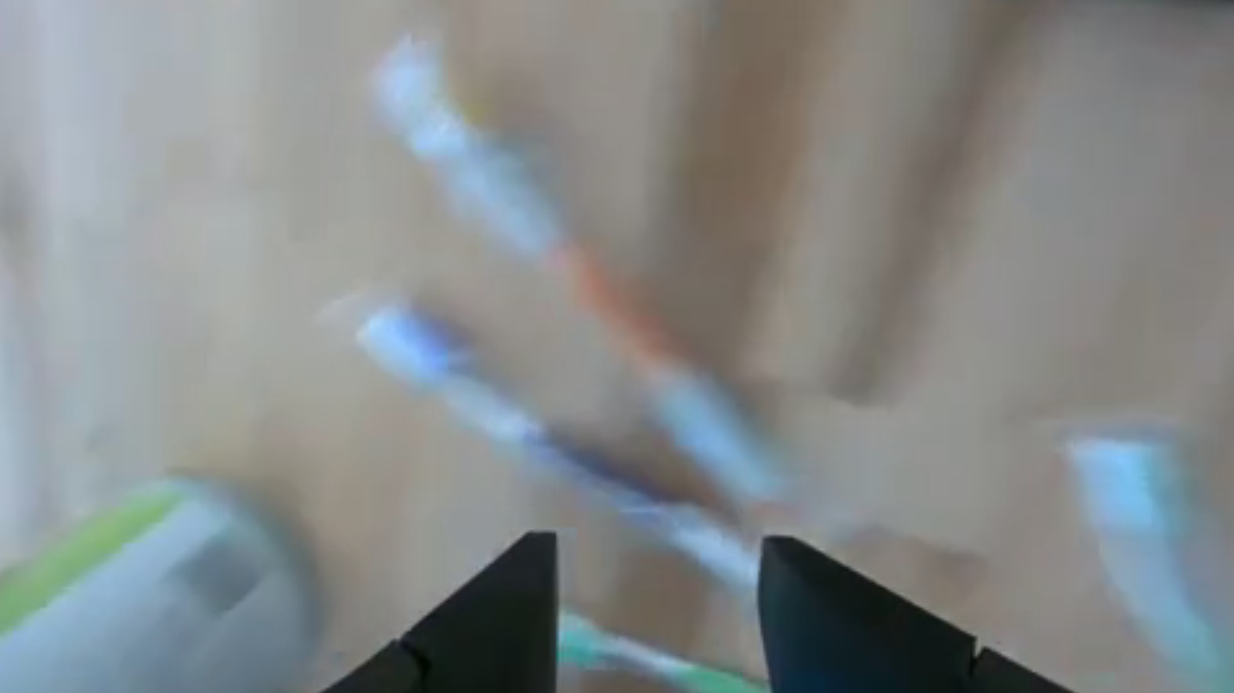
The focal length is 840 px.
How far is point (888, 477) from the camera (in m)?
0.270
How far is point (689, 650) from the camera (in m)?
0.314
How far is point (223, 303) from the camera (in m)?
0.306
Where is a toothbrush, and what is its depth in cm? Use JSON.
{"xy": [500, 197], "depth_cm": 26.4}
